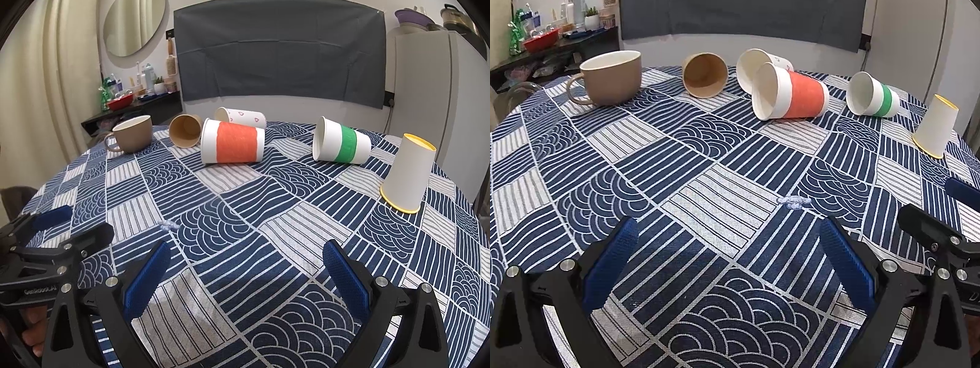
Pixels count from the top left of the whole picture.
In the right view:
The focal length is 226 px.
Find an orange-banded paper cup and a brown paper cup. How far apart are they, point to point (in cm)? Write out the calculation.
Orange-banded paper cup: at (791, 95), depth ≈ 25.1 cm
Brown paper cup: at (704, 74), depth ≈ 34.5 cm
Difference in the image plane ≈ 12.6 cm
Depth difference = 34.5 - 25.1 = 9.4 cm
Distance = sqrt(difference in the image plane^2 + depth difference^2) = sqrt(12.6^2 + 9.4^2) = 15.7 cm
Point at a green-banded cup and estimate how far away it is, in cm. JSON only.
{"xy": [873, 95], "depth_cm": 28.8}
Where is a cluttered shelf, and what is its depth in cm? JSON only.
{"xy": [555, 40], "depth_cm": 62.5}
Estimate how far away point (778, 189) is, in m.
0.194
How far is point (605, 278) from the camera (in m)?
0.071
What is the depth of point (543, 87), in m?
0.379
